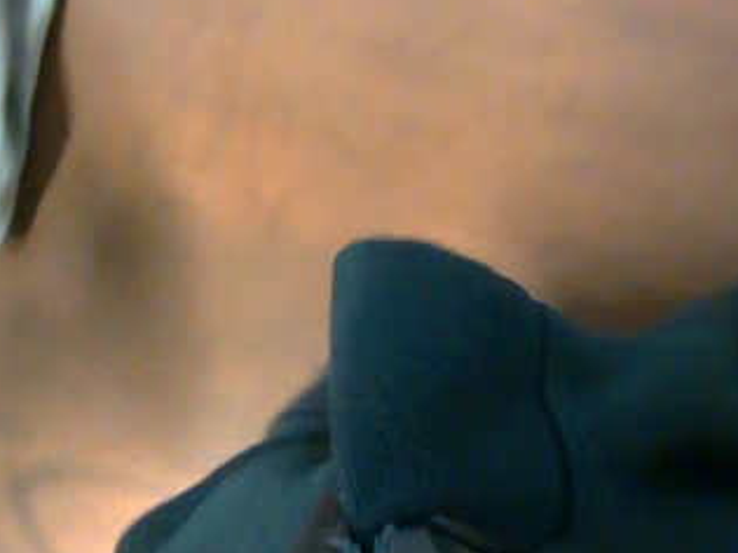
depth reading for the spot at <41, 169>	57 centimetres
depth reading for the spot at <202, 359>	49 centimetres
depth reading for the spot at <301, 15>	55 centimetres
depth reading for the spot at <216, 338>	49 centimetres
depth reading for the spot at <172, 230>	52 centimetres
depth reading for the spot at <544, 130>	47 centimetres
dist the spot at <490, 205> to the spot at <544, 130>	6 centimetres
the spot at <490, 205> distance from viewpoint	47 centimetres
